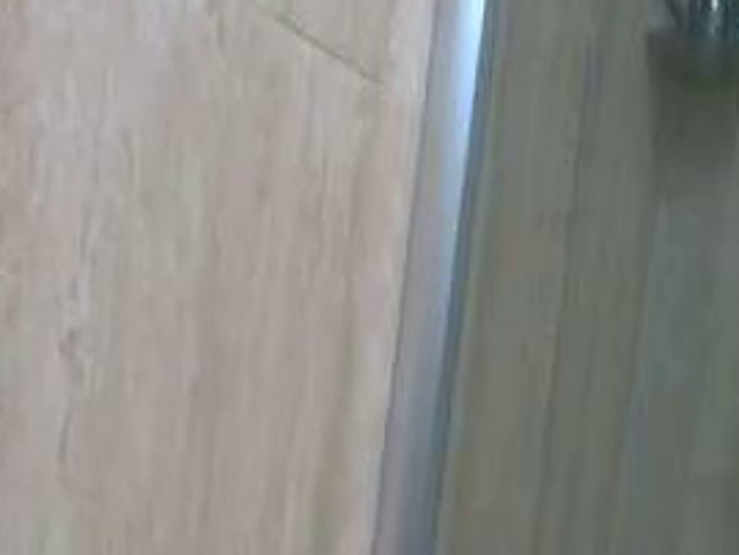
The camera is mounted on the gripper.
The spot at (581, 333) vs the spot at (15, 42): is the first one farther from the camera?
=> Yes
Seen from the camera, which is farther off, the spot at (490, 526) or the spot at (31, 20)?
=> The spot at (490, 526)
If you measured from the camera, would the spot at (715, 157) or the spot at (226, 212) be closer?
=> The spot at (226, 212)
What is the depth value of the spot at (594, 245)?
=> 70.5 centimetres
